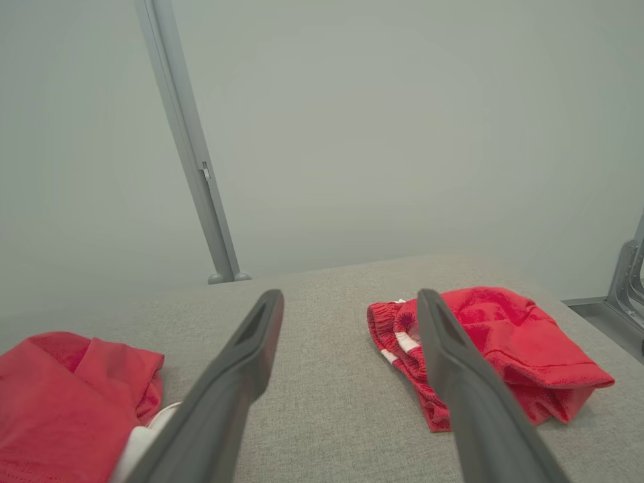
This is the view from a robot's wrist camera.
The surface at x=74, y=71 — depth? Depth: 0.654 m.
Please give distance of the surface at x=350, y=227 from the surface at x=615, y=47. Approximately 0.643 m.
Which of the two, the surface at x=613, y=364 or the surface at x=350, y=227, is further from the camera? That would be the surface at x=350, y=227.
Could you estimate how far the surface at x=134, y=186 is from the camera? Close to 0.739 m.
